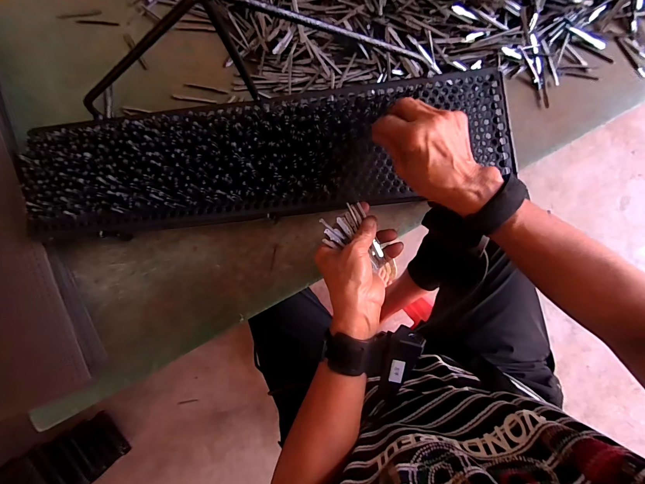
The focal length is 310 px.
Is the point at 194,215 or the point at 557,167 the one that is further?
the point at 557,167

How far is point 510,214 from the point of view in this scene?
0.935 ft

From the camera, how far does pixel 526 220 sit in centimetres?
28.4

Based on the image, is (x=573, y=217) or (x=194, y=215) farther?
(x=573, y=217)

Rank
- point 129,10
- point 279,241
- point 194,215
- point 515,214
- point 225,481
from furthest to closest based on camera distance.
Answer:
point 225,481 → point 129,10 → point 279,241 → point 194,215 → point 515,214

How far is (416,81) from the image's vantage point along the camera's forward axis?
14.98 inches

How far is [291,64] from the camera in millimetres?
454

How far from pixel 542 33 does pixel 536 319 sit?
1.365ft

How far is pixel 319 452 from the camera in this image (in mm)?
283

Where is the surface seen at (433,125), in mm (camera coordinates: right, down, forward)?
(98, -103, 273)

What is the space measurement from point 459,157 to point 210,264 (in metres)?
0.350

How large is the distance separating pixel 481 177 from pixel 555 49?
0.313 m

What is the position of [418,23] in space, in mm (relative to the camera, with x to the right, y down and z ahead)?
(127, -290, 411)

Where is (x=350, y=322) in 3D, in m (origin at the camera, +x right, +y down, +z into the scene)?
(0.026, 0.076, 0.293)

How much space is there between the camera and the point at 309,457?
0.923ft

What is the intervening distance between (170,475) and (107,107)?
1.072m

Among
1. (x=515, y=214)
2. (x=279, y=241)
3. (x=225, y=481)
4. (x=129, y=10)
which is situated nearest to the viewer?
(x=515, y=214)

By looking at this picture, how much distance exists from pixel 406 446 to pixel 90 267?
47.5 cm

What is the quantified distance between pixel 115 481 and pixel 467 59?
55.31 inches

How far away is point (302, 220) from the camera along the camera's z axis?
0.443 metres

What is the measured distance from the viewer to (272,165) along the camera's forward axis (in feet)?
1.190

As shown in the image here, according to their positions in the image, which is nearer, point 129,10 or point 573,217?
point 129,10

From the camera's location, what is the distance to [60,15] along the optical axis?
0.493 meters
